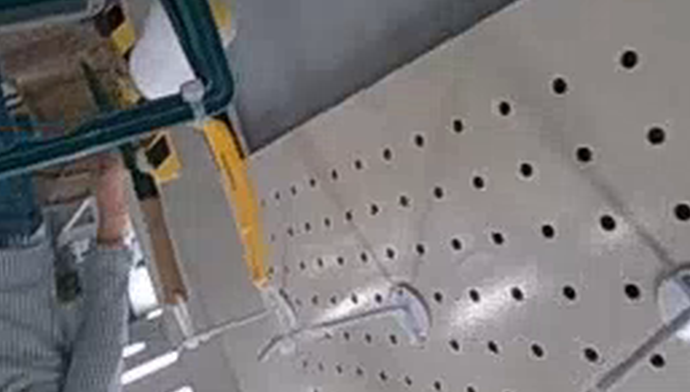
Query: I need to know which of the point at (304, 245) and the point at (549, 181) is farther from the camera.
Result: The more distant is the point at (304, 245).
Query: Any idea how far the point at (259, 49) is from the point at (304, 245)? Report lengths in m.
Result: Somewhere around 0.165 m.
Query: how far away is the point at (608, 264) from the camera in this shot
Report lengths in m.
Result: Roughly 0.246 m.
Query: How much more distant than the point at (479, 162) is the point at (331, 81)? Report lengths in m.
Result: Around 0.124 m deeper.
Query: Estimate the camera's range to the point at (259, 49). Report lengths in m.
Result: Looks like 0.473 m.
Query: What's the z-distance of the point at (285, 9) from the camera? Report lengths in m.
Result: Looks like 0.426 m.
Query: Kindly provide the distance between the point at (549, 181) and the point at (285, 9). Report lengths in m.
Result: Approximately 0.251 m.
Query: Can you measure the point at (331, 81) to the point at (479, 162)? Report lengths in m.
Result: Somewhere around 0.158 m.
